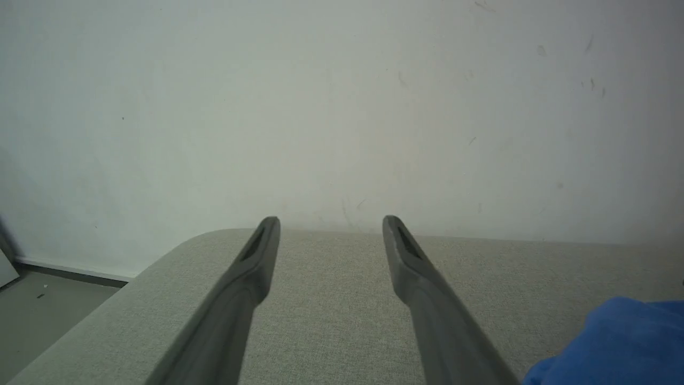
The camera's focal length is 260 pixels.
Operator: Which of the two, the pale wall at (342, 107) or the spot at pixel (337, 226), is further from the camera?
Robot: The spot at pixel (337, 226)
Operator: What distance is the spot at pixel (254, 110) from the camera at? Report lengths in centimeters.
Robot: About 49.2 cm
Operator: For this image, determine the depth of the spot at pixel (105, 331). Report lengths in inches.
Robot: About 11.1 in
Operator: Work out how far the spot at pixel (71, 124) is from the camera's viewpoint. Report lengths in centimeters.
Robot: About 61.3 cm
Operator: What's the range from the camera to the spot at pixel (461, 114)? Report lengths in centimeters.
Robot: About 41.4 cm
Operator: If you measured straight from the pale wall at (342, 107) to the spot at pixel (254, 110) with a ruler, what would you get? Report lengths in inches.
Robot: About 6.7 in
